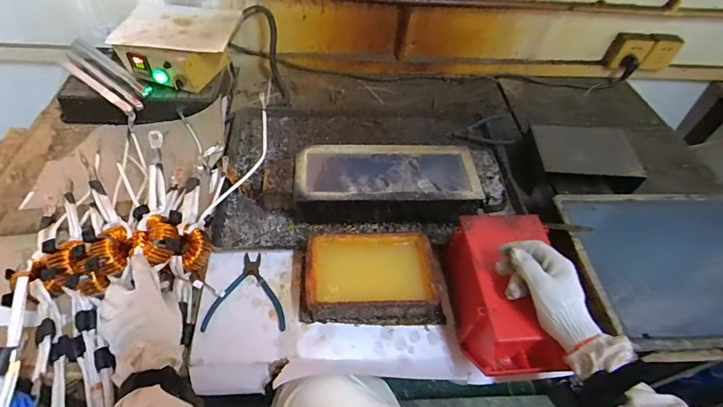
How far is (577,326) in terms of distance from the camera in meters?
0.466

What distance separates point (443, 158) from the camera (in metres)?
0.770

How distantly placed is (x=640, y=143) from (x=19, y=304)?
55.01 inches

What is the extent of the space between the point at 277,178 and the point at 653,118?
3.565 feet

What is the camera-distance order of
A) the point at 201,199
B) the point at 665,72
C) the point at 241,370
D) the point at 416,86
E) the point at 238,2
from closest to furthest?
the point at 241,370
the point at 201,199
the point at 238,2
the point at 416,86
the point at 665,72

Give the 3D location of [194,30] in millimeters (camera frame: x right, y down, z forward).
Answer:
(-395, -409, 909)

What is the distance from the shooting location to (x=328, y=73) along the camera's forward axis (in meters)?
1.118

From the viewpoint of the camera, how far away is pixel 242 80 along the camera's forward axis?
1041 millimetres

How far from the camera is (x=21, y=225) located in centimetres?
71.9

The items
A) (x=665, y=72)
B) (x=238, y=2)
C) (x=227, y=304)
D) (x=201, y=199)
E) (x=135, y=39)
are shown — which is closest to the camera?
(x=227, y=304)

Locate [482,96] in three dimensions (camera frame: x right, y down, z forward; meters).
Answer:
(0.352, -0.313, 1.120)

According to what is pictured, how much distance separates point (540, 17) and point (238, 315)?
3.649ft

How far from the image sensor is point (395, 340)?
0.608m

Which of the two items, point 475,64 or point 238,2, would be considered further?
point 475,64

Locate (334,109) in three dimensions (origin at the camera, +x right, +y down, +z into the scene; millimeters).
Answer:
(-70, -240, 985)

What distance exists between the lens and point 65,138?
0.883m

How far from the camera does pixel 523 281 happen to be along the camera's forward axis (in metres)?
0.509

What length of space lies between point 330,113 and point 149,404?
2.428ft

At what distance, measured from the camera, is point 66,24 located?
1001mm

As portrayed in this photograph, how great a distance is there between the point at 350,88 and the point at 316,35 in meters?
0.174

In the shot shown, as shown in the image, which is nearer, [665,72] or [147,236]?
[147,236]

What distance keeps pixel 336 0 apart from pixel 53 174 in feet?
2.488

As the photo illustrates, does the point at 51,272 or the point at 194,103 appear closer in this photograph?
the point at 51,272
